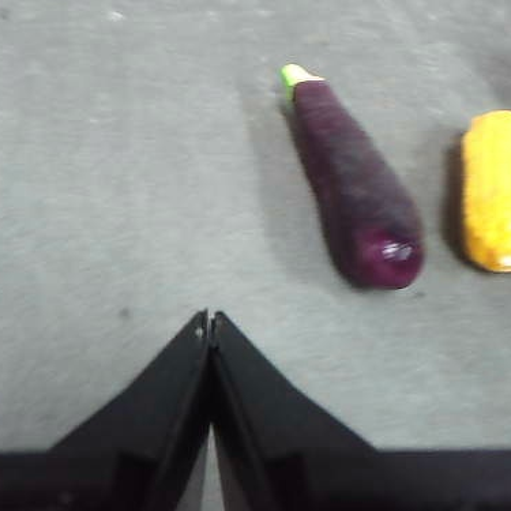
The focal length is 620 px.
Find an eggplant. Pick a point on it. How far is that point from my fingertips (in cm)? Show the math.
Where the fingertips would meet: pixel (209, 332), depth: about 13.3 cm
Eggplant: pixel (369, 217), depth: about 29.3 cm
Ahead = object depth - fingertip depth = 29.3 - 13.3 = 16.0 cm
Right of the fingertips: about 7.6 cm
Down from the fingertips: about -2.2 cm
Distance = sqrt(ahead^2 + right^2 + down^2) = sqrt(16.0^2 + 7.6^2 + (-2.2)^2) = 17.8 cm
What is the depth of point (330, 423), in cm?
8.6
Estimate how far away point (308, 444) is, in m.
0.079
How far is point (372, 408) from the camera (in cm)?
26.2
